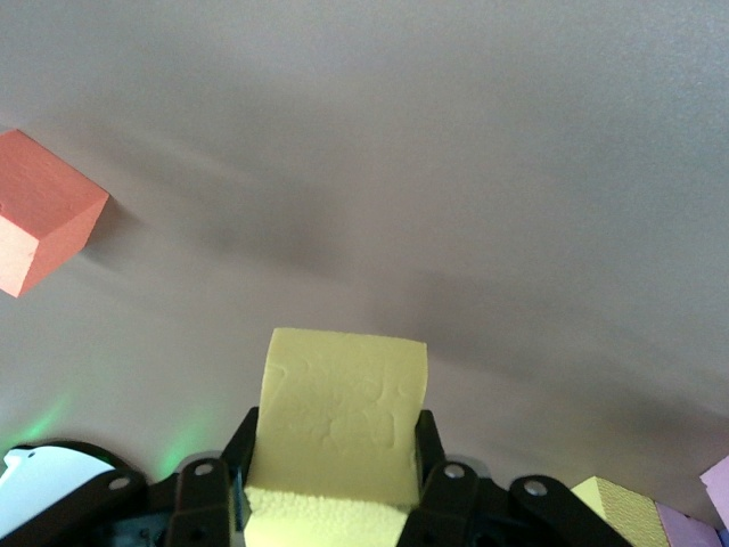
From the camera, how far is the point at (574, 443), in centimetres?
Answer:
about 34.5cm
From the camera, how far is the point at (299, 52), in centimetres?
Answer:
about 21.1cm
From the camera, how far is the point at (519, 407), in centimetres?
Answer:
about 33.1cm
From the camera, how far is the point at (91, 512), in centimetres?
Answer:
about 9.5cm
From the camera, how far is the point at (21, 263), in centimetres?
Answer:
about 24.8cm
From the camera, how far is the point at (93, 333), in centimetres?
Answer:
about 36.8cm
